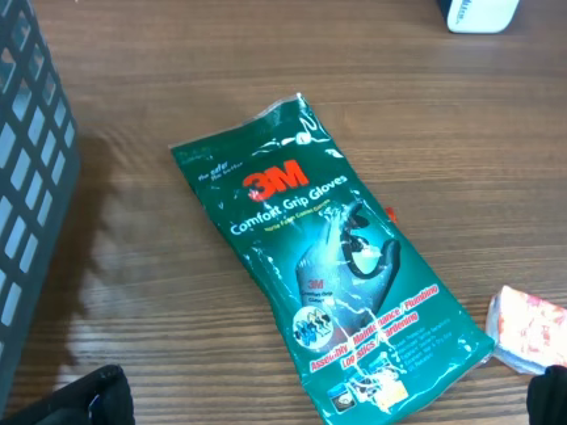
How far away along the pointing direction is the package at pixel 383,339 from the gripper fingertips?
(1) 17.8 cm
(2) 8.7 cm
(1) 17.8 cm
Is the package at pixel 383,339 on the gripper's right or left side?
(1) right
(2) left
(1) right
